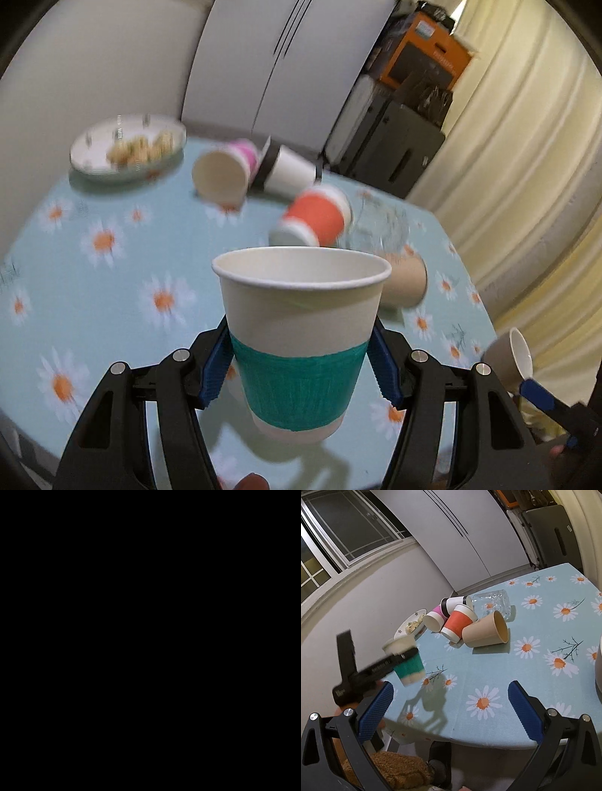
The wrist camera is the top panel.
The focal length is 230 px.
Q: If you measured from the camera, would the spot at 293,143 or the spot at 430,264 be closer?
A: the spot at 430,264
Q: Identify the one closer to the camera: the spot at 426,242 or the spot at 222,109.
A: the spot at 426,242
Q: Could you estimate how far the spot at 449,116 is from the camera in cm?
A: 92.1 cm
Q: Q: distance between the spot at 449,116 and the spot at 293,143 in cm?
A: 102.1 cm
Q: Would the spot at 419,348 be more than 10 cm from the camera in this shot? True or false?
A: true
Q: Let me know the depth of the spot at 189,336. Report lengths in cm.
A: 16.6 cm
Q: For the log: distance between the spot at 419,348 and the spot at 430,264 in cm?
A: 19.1 cm
